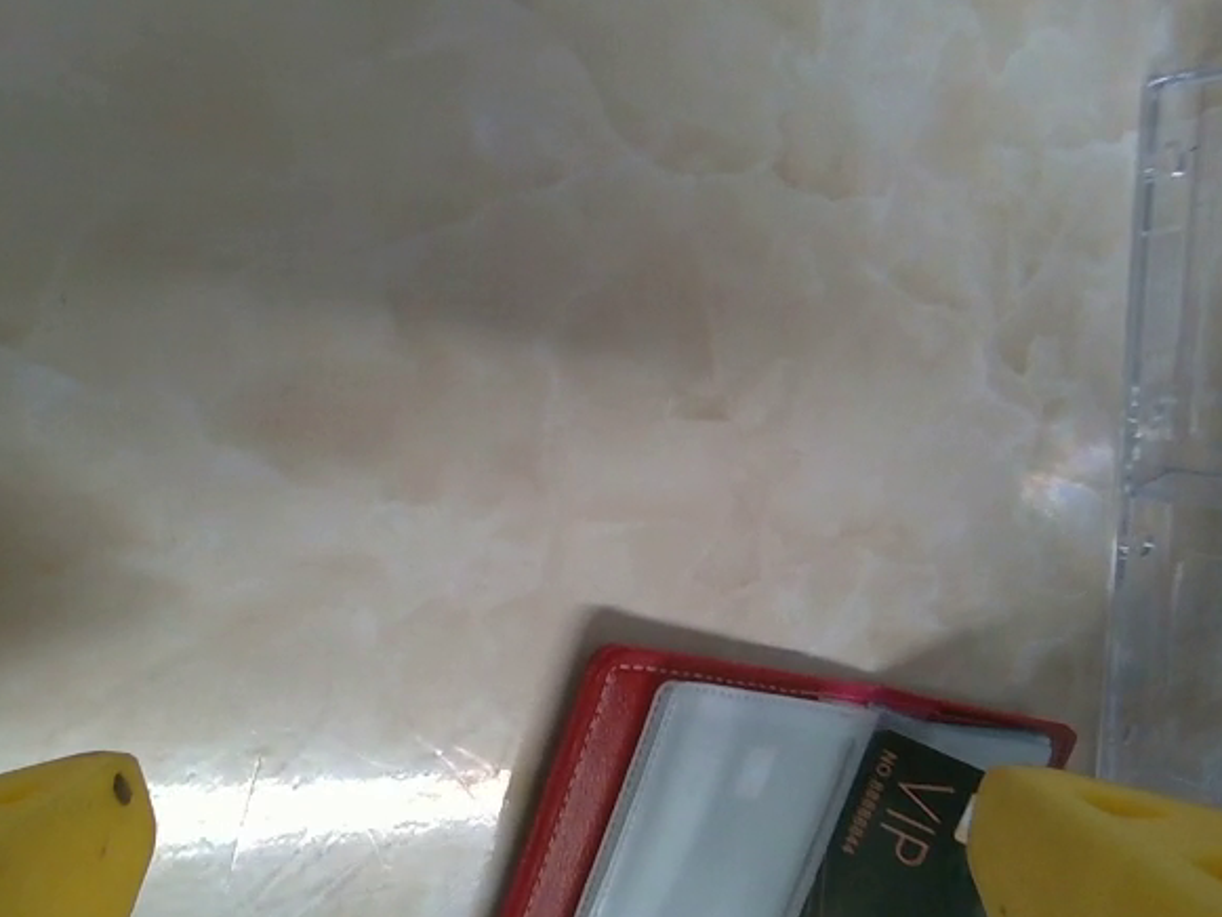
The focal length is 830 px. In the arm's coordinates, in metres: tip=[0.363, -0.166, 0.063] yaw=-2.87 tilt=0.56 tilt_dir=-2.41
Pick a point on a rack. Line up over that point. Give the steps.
Rack: at (1168, 409)
Spot straight below the gripper: (414, 653)
Gap right in the image ≈ 0.210 m
Gap up in the image ≈ 0.031 m
Image right, in the arm's axes = (cos(yaw), sin(yaw)) = (cos(-2.87), sin(-2.87)) = (-0.963, -0.268)
Image up, in the arm's axes = (-sin(yaw), cos(yaw)) = (0.268, -0.963)
Move = gap right · image right + gap up · image up = 0.210 · (-0.963, -0.268) + 0.031 · (0.268, -0.963) = (-0.194, -0.086) m
Target = tip + move = (0.363, -0.166) + (-0.194, -0.086) = (0.169, -0.252) m
Length of the move = √((-0.194)² + (-0.086)²) = 0.212 m
Lined up already (within 0.02 m)? 0.212 ≥ 0.02, so no
